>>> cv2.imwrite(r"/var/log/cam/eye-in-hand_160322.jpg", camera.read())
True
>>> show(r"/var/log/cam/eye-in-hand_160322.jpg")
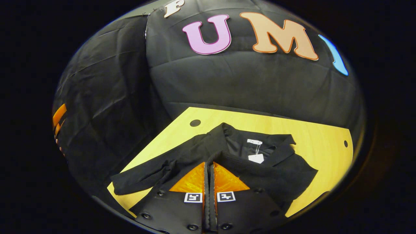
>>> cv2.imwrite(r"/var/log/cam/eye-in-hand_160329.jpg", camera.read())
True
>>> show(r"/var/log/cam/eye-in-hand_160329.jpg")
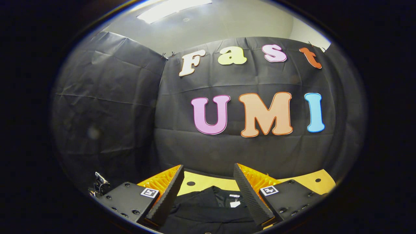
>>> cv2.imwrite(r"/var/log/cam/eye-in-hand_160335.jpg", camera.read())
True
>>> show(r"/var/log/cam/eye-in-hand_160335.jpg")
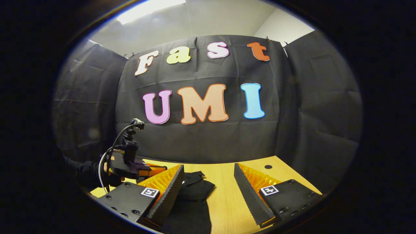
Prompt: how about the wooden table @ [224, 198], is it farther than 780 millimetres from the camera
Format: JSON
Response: {"value": false}

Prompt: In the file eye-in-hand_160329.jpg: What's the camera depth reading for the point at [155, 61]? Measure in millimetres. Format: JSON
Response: {"value_mm": 838}

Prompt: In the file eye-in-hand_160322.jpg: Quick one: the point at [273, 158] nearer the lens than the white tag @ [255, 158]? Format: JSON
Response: {"value": true}

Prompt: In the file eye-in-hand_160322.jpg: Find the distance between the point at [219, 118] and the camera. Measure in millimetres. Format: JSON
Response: {"value_mm": 488}

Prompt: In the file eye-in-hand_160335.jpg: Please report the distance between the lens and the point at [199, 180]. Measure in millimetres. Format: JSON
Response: {"value_mm": 491}

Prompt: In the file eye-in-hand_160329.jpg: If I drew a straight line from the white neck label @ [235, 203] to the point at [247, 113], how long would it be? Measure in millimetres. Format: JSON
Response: {"value_mm": 584}

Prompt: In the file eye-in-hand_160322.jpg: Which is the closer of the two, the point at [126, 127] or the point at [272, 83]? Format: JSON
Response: {"value": "point at [272, 83]"}

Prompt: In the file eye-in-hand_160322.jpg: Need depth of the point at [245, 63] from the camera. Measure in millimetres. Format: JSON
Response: {"value_mm": 408}

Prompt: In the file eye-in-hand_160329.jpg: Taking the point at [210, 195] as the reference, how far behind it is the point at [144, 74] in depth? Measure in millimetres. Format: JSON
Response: {"value_mm": 335}

